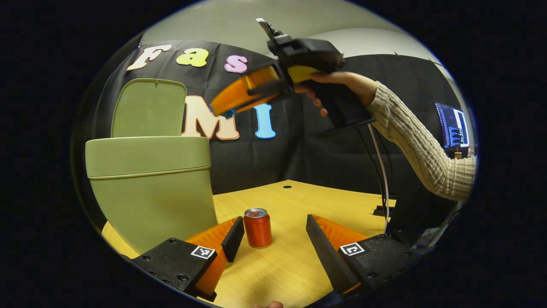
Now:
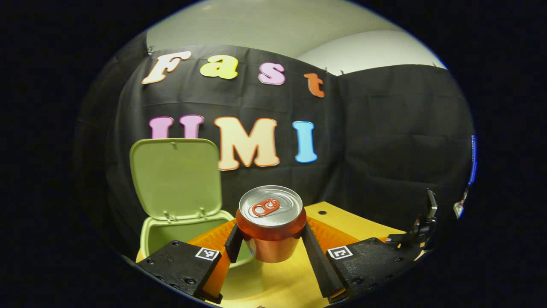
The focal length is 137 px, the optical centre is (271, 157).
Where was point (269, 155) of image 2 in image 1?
[229, 130]
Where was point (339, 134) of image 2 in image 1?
[297, 115]
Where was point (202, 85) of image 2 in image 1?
[175, 71]
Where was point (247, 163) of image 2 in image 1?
[208, 135]
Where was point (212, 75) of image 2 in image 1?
[185, 63]
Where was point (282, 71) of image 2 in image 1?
[245, 62]
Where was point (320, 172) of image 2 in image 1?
[280, 147]
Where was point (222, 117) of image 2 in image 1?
[189, 96]
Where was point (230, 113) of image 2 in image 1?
[196, 93]
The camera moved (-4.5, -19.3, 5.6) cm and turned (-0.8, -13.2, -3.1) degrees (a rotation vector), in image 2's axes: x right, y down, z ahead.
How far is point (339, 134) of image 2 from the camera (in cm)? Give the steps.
Match in image 1: (297, 115)
Lens distortion: too large to triangulate
Depth ≈ 96.6 cm
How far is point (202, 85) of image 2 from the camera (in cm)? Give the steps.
Match in image 1: (175, 71)
Lens distortion: too large to triangulate
Depth ≈ 57.1 cm
